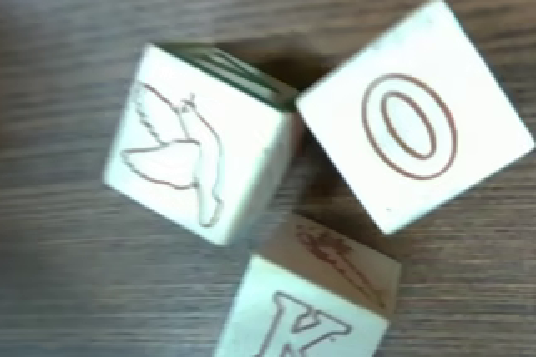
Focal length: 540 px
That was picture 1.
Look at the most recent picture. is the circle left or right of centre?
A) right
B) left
A

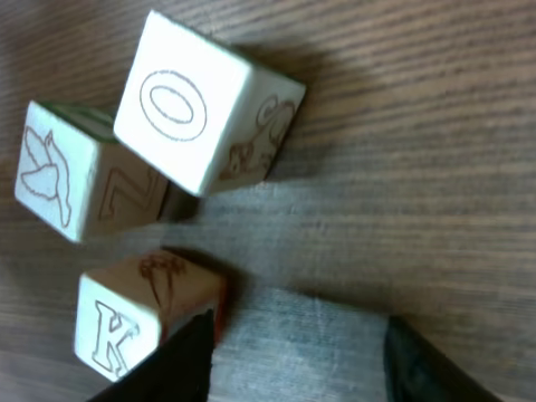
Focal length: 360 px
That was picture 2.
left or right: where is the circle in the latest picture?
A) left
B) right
A

